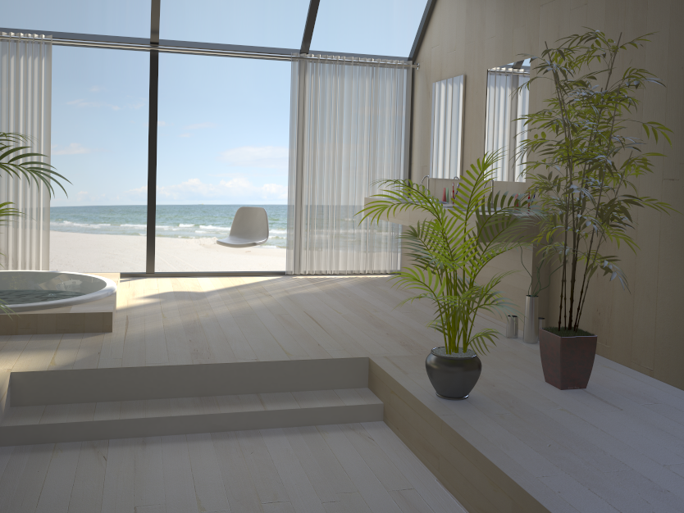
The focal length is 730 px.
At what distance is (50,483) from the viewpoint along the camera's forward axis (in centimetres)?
300

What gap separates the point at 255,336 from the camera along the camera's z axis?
4.49 m

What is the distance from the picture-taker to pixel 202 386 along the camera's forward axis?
12.6ft

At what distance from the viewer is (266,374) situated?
12.9ft

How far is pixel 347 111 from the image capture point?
6.83 metres

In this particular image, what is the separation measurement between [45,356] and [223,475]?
4.47ft

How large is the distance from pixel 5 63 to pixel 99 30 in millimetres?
10496

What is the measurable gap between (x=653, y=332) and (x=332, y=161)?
3.71m

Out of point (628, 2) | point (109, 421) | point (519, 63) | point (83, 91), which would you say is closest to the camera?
point (109, 421)

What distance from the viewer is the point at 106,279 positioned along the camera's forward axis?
5.49 metres

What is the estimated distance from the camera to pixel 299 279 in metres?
6.76

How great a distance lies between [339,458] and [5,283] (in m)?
3.59

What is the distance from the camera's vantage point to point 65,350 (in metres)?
4.03

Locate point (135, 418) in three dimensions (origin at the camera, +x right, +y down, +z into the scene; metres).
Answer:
(-0.98, 0.76, 3.51)

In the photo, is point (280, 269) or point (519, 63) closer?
point (519, 63)

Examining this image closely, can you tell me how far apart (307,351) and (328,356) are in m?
0.15

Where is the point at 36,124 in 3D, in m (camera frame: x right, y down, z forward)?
(-2.61, -1.13, 6.13)

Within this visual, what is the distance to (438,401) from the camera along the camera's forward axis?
11.0ft

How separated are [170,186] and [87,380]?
13.3m

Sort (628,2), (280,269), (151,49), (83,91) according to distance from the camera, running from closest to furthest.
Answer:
(628,2) → (151,49) → (83,91) → (280,269)

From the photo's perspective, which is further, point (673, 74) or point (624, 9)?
point (624, 9)

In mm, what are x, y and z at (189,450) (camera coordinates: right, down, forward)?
(-698, 881, 3386)

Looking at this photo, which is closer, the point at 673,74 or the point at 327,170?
the point at 673,74
